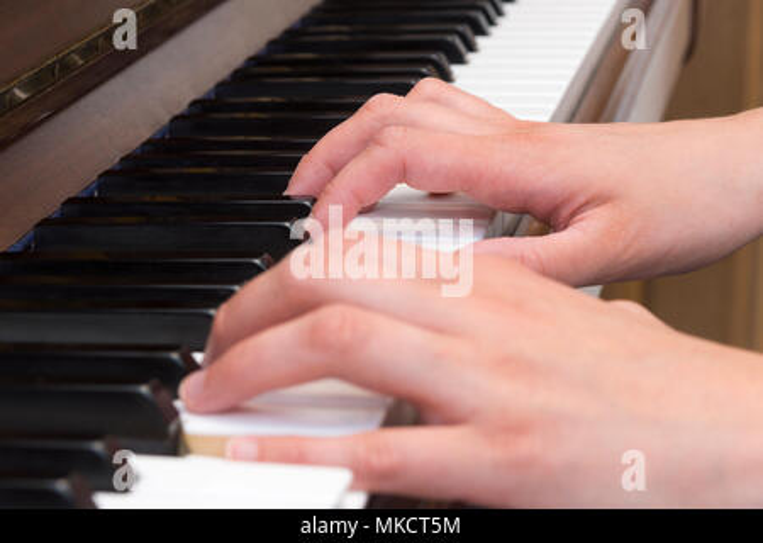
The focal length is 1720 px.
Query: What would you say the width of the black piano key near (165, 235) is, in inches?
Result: 0.4 in.
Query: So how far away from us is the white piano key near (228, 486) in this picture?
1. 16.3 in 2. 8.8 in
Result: 1
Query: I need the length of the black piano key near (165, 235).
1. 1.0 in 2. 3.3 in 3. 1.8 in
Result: 2
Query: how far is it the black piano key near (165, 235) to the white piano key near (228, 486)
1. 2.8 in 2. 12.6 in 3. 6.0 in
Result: 3
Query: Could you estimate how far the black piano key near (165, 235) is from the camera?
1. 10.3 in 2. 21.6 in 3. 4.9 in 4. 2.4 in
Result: 2
